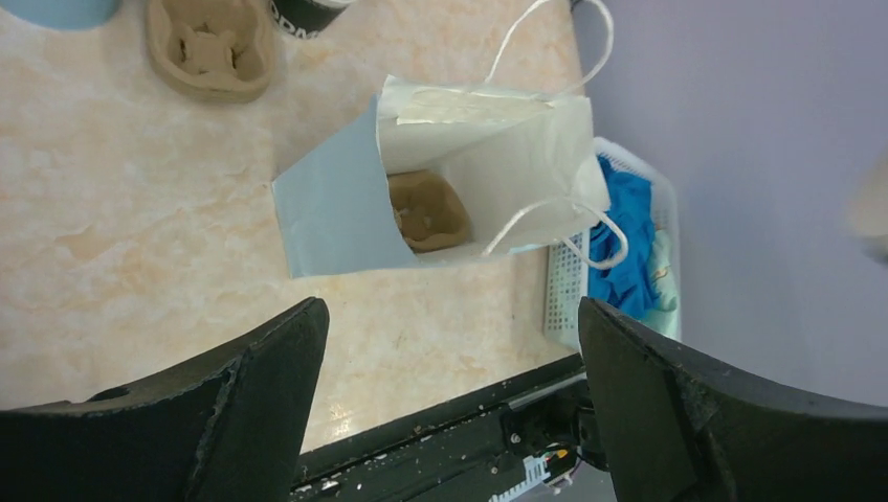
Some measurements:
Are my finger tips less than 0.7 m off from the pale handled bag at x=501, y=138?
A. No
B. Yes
B
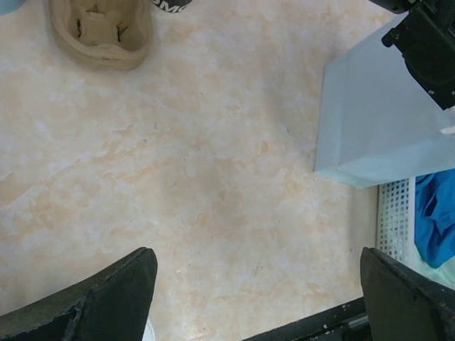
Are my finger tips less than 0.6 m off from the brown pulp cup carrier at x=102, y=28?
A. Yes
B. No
A
